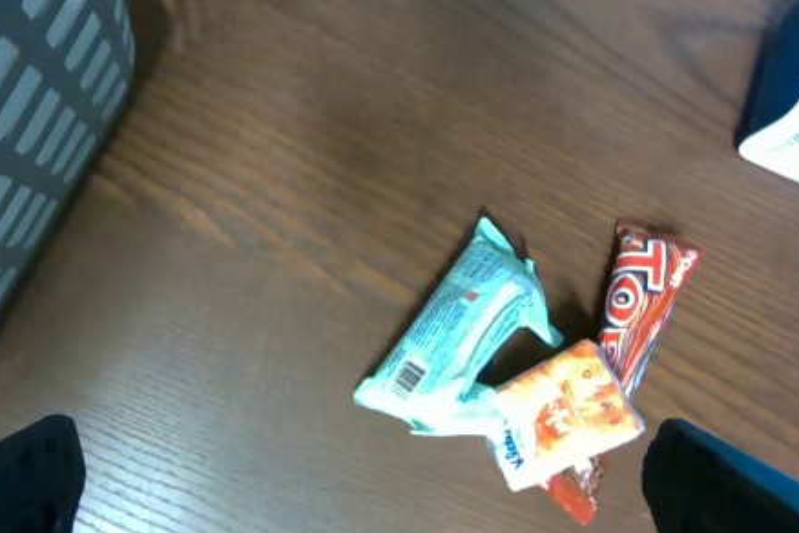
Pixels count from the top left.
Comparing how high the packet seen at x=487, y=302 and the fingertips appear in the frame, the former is higher.
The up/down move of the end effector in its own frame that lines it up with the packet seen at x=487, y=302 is 95 mm down.
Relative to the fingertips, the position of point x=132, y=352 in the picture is higher.
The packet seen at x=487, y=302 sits 314 mm from the camera.
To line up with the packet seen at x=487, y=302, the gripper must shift right.
